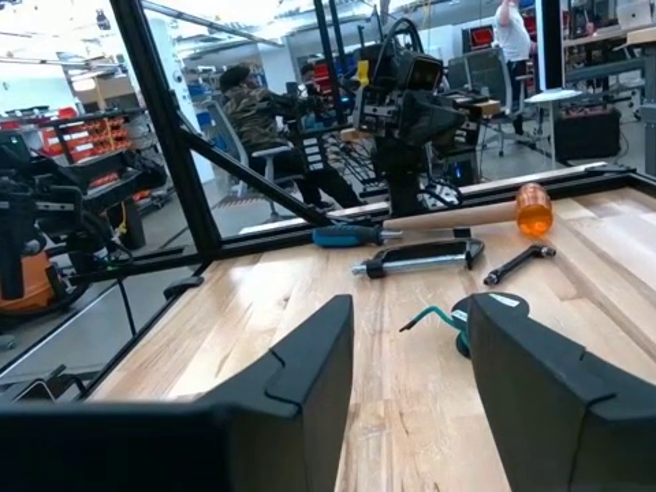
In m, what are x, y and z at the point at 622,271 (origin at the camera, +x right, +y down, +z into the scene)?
(0.319, 0.028, 0.450)

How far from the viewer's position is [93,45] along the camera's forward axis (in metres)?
5.38

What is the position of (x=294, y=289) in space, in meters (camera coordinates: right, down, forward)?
(-0.045, 0.059, 0.618)

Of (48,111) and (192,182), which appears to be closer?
(192,182)

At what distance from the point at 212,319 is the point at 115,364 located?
0.12 metres

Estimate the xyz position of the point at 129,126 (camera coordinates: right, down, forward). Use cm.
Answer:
(-240.9, -146.0, 559.0)

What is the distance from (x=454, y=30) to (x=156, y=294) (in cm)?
485.1

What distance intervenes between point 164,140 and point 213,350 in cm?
40.9

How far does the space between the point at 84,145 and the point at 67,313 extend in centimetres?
252.1

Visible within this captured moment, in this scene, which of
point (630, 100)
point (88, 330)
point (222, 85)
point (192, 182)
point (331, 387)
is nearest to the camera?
point (331, 387)

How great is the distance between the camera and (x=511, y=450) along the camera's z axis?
79mm

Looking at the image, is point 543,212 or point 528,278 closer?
point 528,278

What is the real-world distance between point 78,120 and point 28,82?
0.78 meters

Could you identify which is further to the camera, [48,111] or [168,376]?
[48,111]

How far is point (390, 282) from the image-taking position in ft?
1.85

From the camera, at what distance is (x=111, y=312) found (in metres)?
2.93

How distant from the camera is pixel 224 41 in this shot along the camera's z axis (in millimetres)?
5134

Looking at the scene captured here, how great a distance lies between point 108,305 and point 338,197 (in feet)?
5.55

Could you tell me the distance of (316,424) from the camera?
2.53 inches

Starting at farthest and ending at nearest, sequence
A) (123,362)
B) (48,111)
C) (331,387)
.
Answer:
1. (48,111)
2. (123,362)
3. (331,387)

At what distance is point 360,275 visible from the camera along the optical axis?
608 millimetres

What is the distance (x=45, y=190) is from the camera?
78.0 centimetres

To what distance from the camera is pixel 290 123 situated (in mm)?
2791
